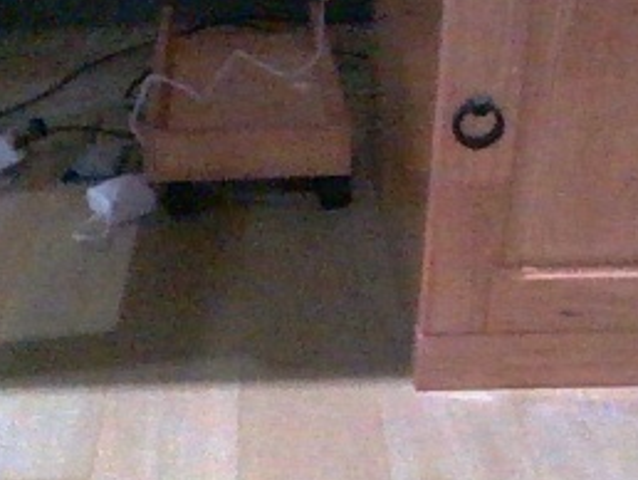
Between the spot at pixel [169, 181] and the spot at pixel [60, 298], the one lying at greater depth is the spot at pixel [169, 181].
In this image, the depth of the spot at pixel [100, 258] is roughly 115.5cm.
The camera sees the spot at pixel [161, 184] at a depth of 129.1cm.
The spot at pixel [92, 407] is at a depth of 93.3cm.
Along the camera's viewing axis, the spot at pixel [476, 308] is 86.4cm out.
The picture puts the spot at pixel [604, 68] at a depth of 77.6cm.
